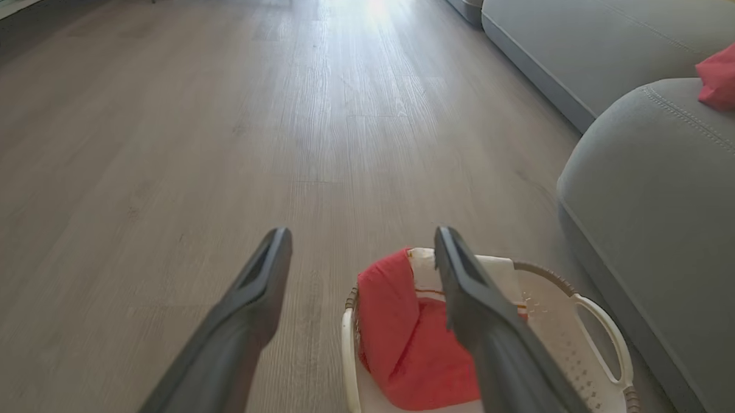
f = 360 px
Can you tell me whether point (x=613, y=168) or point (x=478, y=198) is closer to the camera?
Point (x=613, y=168).
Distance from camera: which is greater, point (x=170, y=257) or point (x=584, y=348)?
Point (x=170, y=257).
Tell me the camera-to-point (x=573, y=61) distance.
0.979 metres.
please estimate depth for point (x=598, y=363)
0.401 metres.
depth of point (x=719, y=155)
0.396 metres.
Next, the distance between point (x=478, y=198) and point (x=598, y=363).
0.458 metres.
